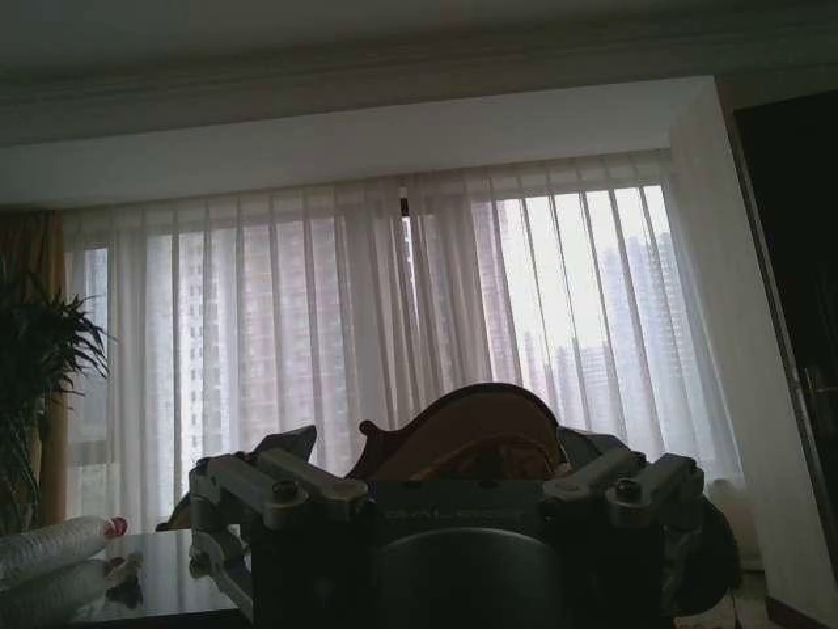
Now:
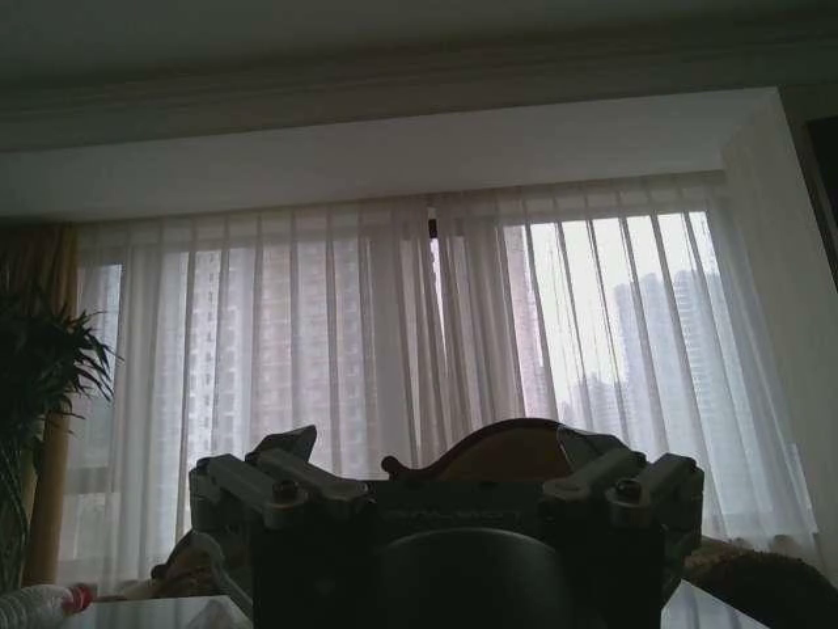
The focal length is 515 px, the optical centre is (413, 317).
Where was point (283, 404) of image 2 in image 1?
[268, 376]
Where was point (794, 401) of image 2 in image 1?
[725, 361]
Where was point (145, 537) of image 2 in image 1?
[146, 503]
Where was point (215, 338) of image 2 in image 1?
[201, 316]
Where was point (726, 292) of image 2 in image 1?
[676, 262]
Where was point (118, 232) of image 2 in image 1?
[102, 217]
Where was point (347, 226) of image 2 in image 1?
[323, 206]
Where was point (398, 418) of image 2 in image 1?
[376, 386]
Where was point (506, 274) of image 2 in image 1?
[473, 249]
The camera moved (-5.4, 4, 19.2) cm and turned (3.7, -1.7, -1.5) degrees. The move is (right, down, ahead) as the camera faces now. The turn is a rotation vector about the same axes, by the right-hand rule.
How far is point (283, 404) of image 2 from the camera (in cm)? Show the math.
In image 1: (268, 376)
Lens distortion: small
With the camera's turn undone = (268, 376) rotated by (-3.7, 1.7, 1.5) degrees = (281, 406)
Disparity in x = 281 - 283 = -2 px, too small to triangulate
Depth ≈ 259.6 cm
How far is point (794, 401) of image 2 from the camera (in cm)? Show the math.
In image 1: (725, 361)
Lens distortion: small
With the camera's turn undone = (725, 361) rotated by (-3.7, 1.7, 1.5) degrees = (747, 404)
Disparity in x = 747 - 794 = -47 px
Pixels from centre = 747 - 413 = 334 px
Depth = (focal length · move right - pixels from centre · move ahead) / disparity = (515 · (-5.4) - 334 · 19.2) / (-47) = (-2781 - 6412.8) / (-47) = -9193.8 / (-47) = 195.6 cm
